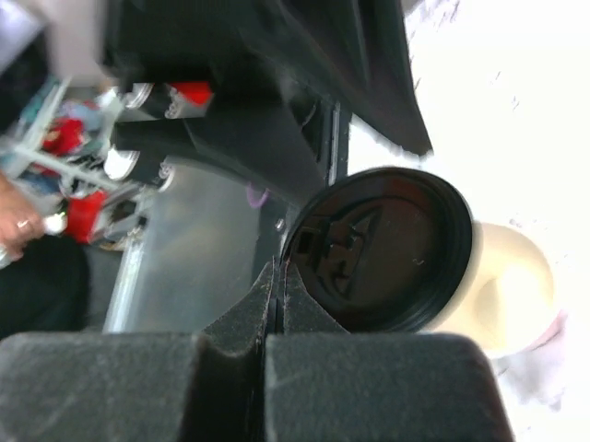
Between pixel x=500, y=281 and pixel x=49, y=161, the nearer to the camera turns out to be pixel x=500, y=281.
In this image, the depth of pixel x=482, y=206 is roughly 35 cm.
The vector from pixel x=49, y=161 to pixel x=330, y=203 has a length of 211 cm.
